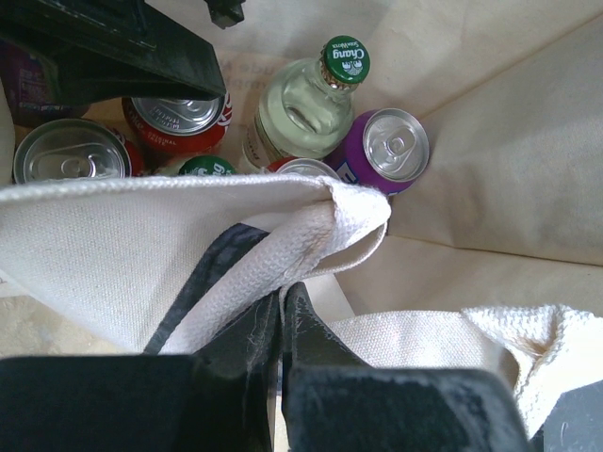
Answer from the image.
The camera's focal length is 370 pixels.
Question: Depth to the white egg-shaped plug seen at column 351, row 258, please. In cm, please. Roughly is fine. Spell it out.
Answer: Not in frame.

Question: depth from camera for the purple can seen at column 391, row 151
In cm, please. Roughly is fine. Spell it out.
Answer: Twenty-seven centimetres.

